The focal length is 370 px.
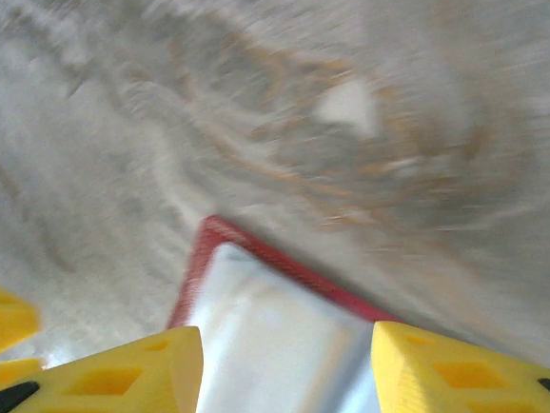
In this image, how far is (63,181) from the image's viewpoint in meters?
0.188

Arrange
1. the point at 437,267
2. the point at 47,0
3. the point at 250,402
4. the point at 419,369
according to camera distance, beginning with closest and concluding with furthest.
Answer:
the point at 419,369 → the point at 437,267 → the point at 250,402 → the point at 47,0

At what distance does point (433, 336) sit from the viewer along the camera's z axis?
0.080 metres

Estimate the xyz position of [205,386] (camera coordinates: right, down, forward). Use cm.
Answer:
(-2.9, 7.4, 15.4)

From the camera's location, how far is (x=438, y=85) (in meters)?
0.113

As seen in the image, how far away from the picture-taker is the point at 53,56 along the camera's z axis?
17.8 cm

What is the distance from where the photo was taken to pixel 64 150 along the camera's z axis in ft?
0.604

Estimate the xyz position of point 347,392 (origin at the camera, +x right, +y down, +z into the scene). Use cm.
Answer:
(2.5, 6.4, 12.7)

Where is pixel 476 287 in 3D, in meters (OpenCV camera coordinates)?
(0.065, 0.026, 0.118)

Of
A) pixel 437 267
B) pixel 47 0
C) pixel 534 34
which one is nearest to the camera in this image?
pixel 534 34

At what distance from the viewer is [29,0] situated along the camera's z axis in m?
0.178

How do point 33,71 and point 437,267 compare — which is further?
point 33,71

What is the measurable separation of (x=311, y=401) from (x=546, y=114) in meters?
0.120

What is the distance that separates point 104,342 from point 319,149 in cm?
15.1

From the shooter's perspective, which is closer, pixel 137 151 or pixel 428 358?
pixel 428 358

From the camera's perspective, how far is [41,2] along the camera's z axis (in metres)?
0.175

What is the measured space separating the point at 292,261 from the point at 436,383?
83 mm

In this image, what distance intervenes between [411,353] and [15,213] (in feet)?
0.717

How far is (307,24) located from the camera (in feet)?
0.415

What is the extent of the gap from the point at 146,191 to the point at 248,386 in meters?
0.093

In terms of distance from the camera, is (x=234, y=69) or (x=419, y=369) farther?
(x=234, y=69)

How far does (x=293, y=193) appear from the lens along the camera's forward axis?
0.454 ft

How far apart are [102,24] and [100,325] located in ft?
0.478
